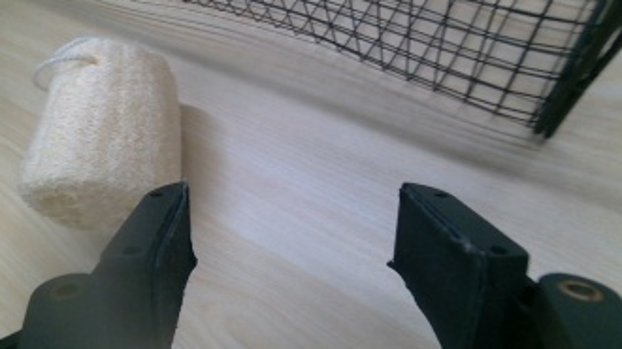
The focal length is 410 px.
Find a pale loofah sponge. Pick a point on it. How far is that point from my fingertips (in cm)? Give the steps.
Where the fingertips would meet: pixel (290, 210), depth ≈ 11.2 cm
Pale loofah sponge: pixel (104, 151), depth ≈ 15.7 cm
Forward = object depth − fingertip depth = 15.7 − 11.2 = 4.5 cm
Right of the fingertips ≈ -6.7 cm
Down from the fingertips ≈ -2.0 cm
Total distance = √(forward² + right² + down²) = √(4.5² + (-6.7)² + (-2.0)²) = 8.3 cm
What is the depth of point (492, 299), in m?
0.070
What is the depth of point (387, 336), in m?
0.154
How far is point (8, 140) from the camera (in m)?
0.263
